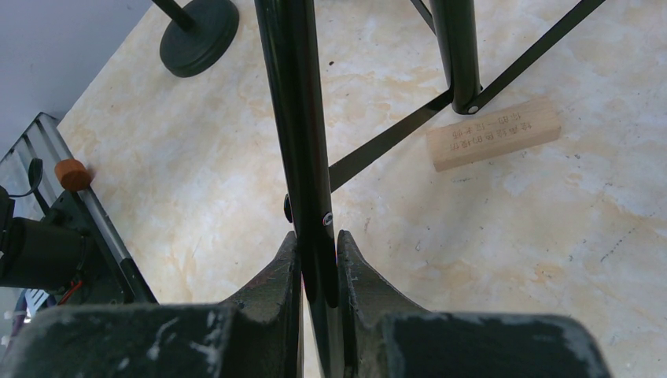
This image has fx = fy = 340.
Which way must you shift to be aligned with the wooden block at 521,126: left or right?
right
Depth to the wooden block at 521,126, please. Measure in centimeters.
~20.4cm
